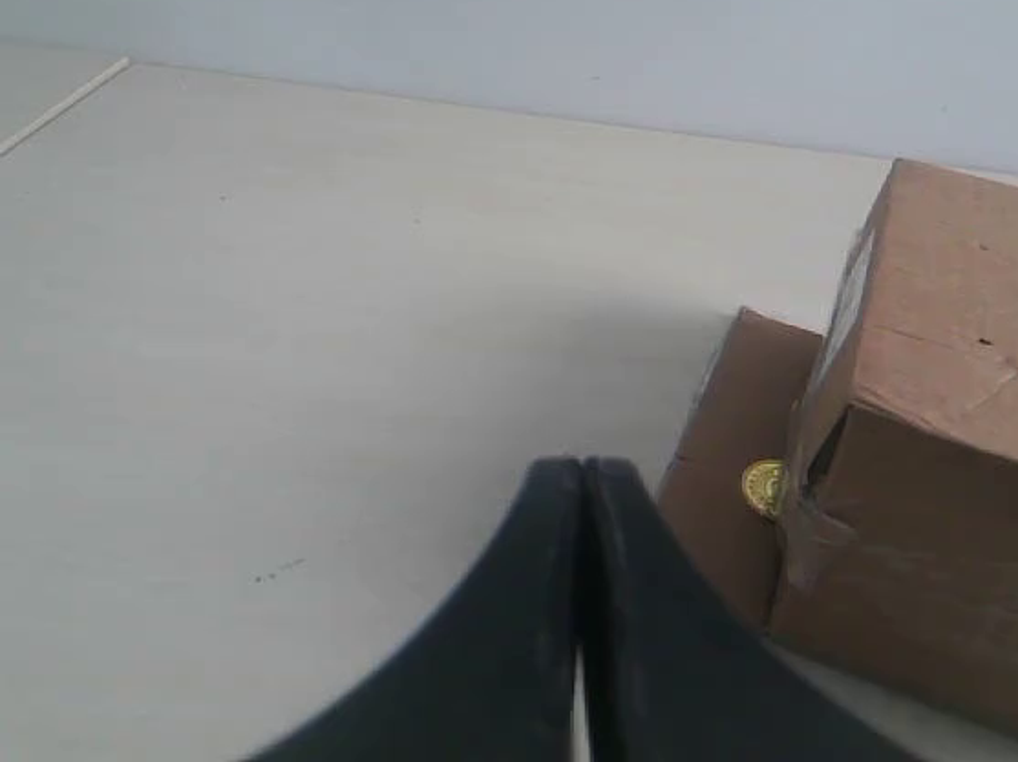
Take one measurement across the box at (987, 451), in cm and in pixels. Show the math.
True size ≈ 21.5 cm
Endpoints: (967, 713), (1008, 187)
Size in the image = √((1008 - 967)² + (713 - 187)²) = 528 px
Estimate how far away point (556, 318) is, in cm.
47.1
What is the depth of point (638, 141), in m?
0.67
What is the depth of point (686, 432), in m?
0.40
